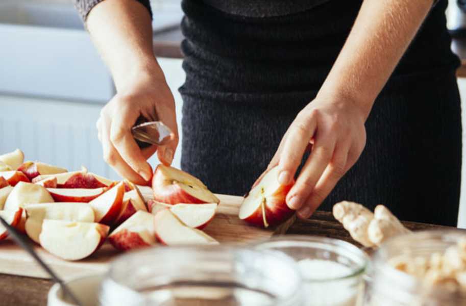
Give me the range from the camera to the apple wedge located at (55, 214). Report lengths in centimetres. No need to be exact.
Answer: 132 cm
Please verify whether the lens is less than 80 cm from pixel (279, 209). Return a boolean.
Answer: false
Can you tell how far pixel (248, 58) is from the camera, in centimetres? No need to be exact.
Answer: 172 cm
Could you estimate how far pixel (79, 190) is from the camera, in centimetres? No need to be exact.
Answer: 139 cm
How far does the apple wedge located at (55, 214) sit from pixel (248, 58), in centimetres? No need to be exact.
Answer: 51 cm
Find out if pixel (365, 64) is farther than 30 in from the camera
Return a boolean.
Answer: true
